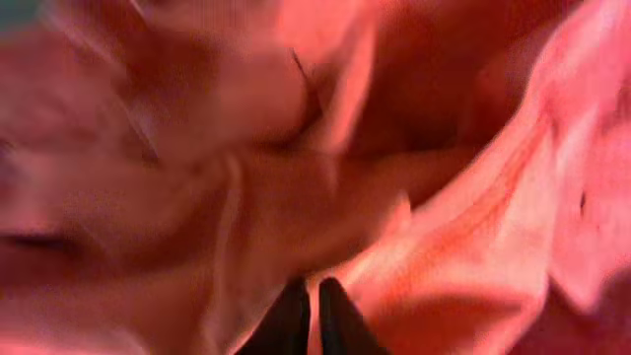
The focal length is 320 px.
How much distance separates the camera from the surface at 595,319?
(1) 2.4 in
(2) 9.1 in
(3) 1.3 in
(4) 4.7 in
4
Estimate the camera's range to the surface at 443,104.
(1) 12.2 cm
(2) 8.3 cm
1
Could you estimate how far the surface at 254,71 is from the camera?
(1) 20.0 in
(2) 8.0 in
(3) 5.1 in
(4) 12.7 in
3
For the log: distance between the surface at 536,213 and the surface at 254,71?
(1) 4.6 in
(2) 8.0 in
1
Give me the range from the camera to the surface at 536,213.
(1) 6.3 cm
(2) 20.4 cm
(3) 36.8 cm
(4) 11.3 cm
4
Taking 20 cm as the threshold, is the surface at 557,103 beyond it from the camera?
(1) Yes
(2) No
2
